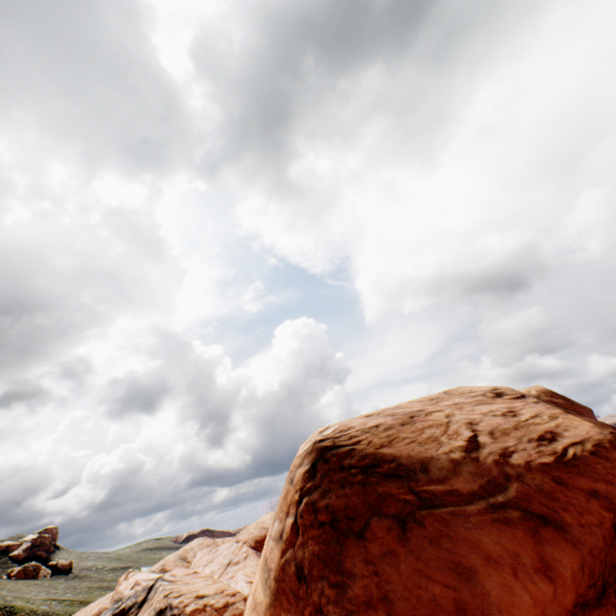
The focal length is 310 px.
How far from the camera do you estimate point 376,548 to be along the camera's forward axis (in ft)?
19.9

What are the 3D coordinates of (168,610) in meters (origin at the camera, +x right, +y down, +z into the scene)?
(-6.07, 13.22, 13.45)

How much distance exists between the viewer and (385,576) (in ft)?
19.0

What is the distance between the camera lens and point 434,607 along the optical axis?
527 centimetres

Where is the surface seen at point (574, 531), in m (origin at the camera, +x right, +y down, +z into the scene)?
(4.82, 4.06, 5.58)

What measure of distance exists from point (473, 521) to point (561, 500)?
1.79 metres

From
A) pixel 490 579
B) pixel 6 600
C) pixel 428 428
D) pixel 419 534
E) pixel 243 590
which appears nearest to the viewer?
pixel 490 579

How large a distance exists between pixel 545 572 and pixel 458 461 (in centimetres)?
212

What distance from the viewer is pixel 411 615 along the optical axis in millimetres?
5344

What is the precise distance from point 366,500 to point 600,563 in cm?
418

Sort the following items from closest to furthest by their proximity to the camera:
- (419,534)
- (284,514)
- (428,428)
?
(419,534) < (284,514) < (428,428)

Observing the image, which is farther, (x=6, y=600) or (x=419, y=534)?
(x=6, y=600)

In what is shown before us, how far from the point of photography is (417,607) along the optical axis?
536cm

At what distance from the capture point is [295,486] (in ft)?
25.1

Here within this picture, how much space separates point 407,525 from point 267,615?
403 centimetres

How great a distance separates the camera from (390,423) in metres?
9.05

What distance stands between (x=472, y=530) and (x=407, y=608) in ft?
5.77

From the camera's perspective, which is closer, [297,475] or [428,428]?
[297,475]

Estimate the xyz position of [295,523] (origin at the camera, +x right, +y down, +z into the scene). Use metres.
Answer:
(-0.28, 4.97, 7.12)

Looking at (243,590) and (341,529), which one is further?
(243,590)

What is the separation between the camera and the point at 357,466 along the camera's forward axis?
7254mm

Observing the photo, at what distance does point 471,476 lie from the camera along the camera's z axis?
663 cm

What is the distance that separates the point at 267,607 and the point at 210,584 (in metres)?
11.2
